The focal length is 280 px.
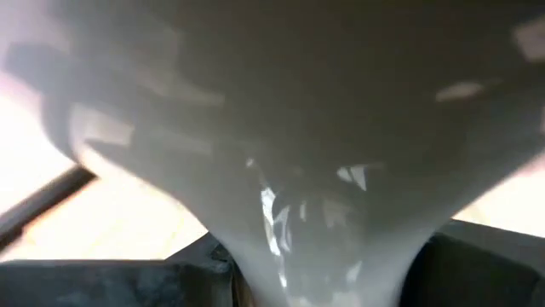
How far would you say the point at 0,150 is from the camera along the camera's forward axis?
456 mm

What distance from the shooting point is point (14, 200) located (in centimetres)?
35.7
